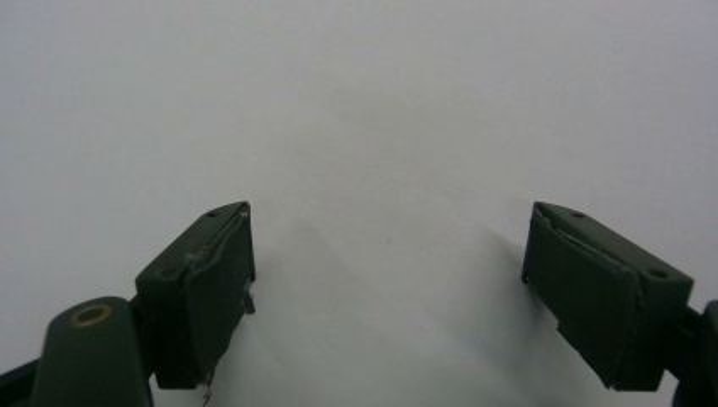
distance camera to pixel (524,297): 4.1 in
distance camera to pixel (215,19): 6.3 in
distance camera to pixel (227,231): 3.0 in
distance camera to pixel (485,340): 3.9 in
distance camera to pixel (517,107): 5.5 in
